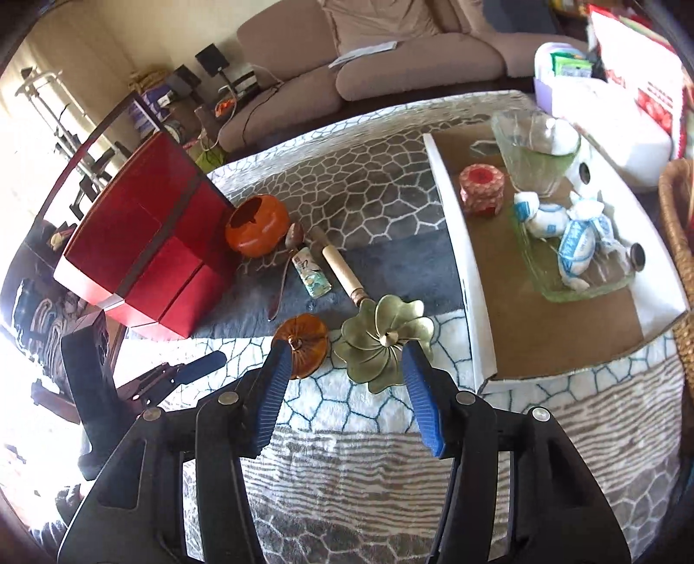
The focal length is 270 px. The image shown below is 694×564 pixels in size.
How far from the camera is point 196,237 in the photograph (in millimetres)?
295

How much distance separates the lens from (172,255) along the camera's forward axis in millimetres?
269

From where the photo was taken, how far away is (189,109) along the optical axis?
135.1 centimetres

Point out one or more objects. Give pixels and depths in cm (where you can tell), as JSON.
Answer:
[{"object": "white cardboard box", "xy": [459, 260]}, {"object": "glass bowl", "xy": [538, 148]}, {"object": "green flower-shaped dish", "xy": [384, 342], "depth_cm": 21.4}, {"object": "wicker basket", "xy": [676, 216]}, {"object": "red tin", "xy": [480, 190], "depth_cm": 21.0}, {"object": "brown pumpkin-shaped lid", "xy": [302, 342], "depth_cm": 23.5}]

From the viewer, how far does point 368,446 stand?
17.6 centimetres

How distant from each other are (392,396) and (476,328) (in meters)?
0.093

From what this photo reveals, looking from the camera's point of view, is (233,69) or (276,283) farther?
(233,69)

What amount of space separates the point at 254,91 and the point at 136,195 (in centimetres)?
143.8

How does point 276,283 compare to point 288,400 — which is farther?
point 276,283

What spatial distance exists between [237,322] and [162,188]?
0.188 m

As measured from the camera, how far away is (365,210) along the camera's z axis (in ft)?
1.034

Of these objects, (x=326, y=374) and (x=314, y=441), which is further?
(x=326, y=374)

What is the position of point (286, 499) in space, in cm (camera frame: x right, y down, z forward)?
(-5.1, 18.9, 17.0)

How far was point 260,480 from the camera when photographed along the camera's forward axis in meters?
0.186

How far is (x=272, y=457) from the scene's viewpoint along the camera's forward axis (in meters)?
0.196

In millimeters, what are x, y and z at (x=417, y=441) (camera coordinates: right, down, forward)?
(53, 118, 165)

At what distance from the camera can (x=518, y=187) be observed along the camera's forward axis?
227 millimetres

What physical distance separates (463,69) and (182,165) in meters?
0.902
